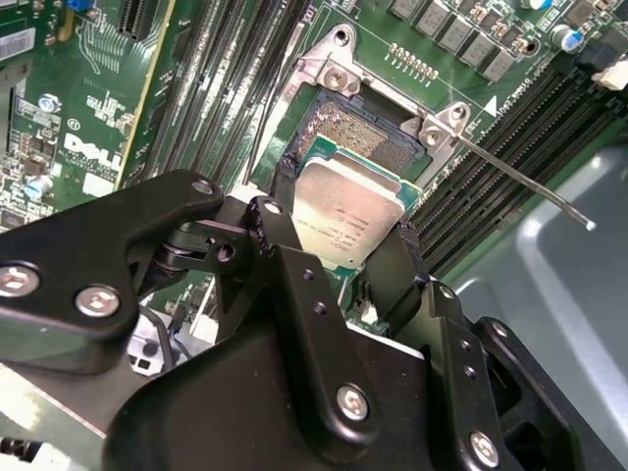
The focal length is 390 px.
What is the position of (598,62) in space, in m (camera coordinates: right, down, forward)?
(0.095, -0.057, 0.127)

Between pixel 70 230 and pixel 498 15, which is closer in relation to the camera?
pixel 70 230

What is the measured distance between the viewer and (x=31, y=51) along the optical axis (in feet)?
0.404

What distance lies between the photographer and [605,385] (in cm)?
12.9

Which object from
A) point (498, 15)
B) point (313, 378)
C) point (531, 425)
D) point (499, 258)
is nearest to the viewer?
point (313, 378)

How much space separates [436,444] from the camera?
7.1 centimetres

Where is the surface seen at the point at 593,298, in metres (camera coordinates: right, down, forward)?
(0.107, 0.025, 0.146)

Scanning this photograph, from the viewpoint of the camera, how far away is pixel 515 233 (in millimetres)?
190

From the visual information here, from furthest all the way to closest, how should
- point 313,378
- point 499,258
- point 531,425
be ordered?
point 499,258 → point 531,425 → point 313,378

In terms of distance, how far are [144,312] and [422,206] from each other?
16.8cm

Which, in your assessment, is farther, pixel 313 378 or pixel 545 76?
pixel 545 76

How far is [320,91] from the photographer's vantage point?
15.2cm

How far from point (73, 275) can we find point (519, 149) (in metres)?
0.167

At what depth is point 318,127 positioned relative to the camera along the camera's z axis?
0.162m

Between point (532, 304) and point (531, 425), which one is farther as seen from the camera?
point (532, 304)

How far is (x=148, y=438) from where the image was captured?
5.0cm

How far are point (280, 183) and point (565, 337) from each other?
12.3cm

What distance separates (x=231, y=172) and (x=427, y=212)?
0.093m

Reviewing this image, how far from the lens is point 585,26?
0.444 feet

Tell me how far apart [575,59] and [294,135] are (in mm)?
106

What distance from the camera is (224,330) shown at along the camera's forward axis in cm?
10.3

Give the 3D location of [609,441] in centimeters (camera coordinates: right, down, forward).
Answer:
(9.3, 6.5, 12.1)

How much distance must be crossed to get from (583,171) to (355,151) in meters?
0.103
